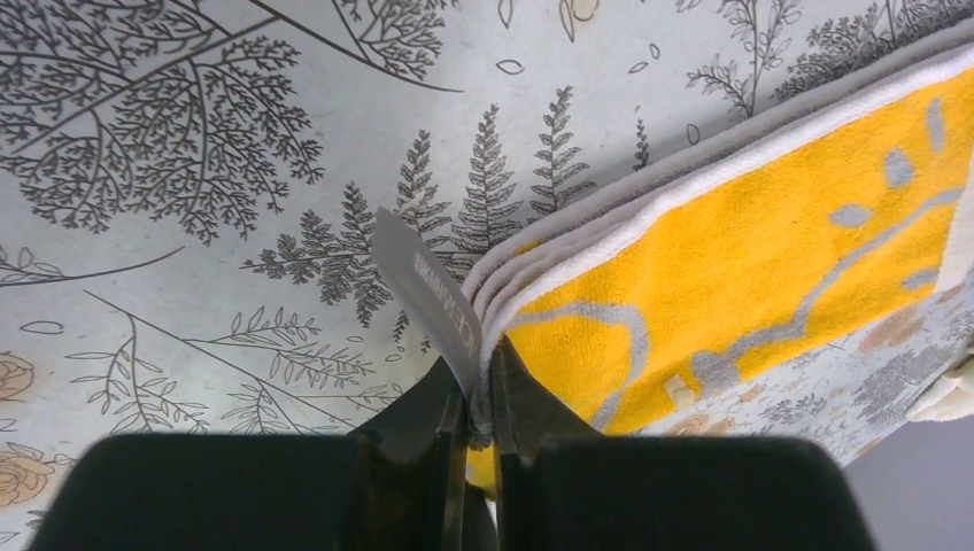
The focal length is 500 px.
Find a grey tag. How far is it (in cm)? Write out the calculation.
Pixel: (394, 240)
Opposite edges: (377, 219), (478, 367)
Size in the image = sqrt((478 - 377)^2 + (367 - 219)^2) = 179 px
True size ≈ 4.4 cm
Depth = focal length * true size / size in the image = 500 * 4.4 / 179 = 12.3 cm
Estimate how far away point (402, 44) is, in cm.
10.1
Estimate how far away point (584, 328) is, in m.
0.172
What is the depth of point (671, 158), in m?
0.149
